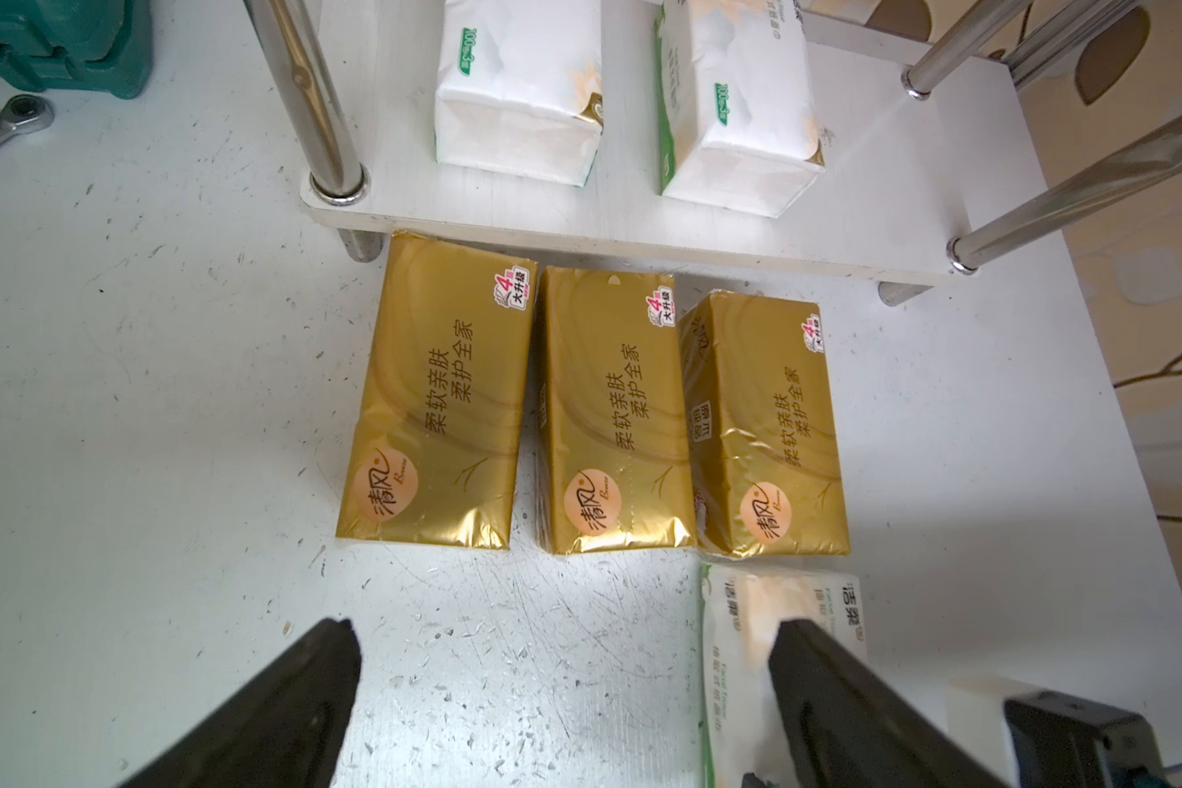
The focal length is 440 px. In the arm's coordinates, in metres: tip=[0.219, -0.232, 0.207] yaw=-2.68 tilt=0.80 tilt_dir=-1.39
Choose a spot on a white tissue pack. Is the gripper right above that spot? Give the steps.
White tissue pack: at (518, 106)
Where the gripper would land: (482, 569)
Offset right in the picture: about -0.003 m
Offset up in the picture: about 0.217 m
Picture right, in the arm's axes = (cos(yaw), sin(yaw)) = (cos(-2.68), sin(-2.68)) = (-0.895, -0.445)
Picture up, in the arm's axes = (-sin(yaw), cos(yaw)) = (0.445, -0.895)
Move = offset right * picture right + offset up * picture up = -0.003 * (-0.895, -0.445) + 0.217 * (0.445, -0.895) = (0.099, -0.193) m
Target = tip + move = (0.219, -0.232) + (0.099, -0.193) = (0.318, -0.425) m
Length of the move = sqrt(0.099^2 + (-0.193)^2) = 0.217 m
Lined up (within 0.02 m)? 0.217 >= 0.02, so no
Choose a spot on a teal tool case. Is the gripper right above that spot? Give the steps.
Teal tool case: at (49, 43)
Where the gripper would land: (482, 569)
Offset right in the picture: about -0.265 m
Offset up in the picture: about 0.279 m
Picture right, in the arm's axes = (cos(yaw), sin(yaw)) = (cos(-2.68), sin(-2.68)) = (-0.895, -0.445)
Picture up, in the arm's axes = (-sin(yaw), cos(yaw)) = (0.445, -0.895)
Move = offset right * picture right + offset up * picture up = -0.265 * (-0.895, -0.445) + 0.279 * (0.445, -0.895) = (0.361, -0.132) m
Target = tip + move = (0.219, -0.232) + (0.361, -0.132) = (0.580, -0.364) m
Length of the move = sqrt(0.361^2 + (-0.132)^2) = 0.384 m
Lined up (within 0.02 m)? 0.384 >= 0.02, so no
